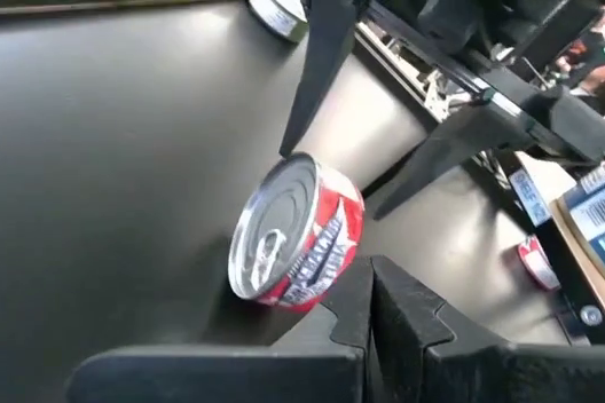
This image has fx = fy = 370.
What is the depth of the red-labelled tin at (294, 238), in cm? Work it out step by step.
Real size ≈ 7.2 cm
Edge pixels: (257, 301), (336, 171)
Size in pixels = √((336 − 257)² + (301 − 171)²) = 152 px
Depth = focal length × real size ÷ size in pixels = 370 × 7.2 ÷ 152 = 17.5 cm
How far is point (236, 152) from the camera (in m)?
0.283
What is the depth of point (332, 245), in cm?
16.4
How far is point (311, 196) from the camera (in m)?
0.170
